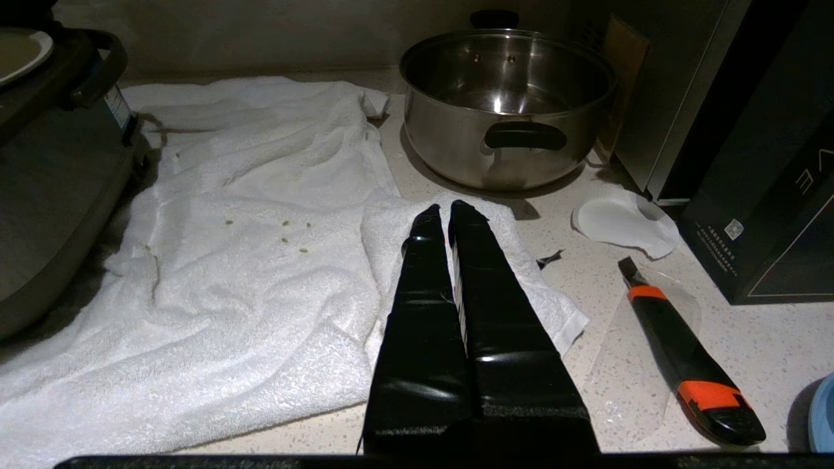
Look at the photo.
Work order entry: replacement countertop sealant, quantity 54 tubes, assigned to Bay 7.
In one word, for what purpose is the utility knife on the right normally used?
Cutting
From where this photo was taken, how far away is the steel saucepan at x=508, y=98? In mm, please.
About 598 mm
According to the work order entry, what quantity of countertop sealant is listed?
The listed quantity is 54 tubes.
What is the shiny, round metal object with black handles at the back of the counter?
It is a metal cooking pot.
Quick one: is the steel saucepan at x=508, y=98 under 100 mm wide?
No
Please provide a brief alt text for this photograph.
Black gripper above a cluttered kitchen counter
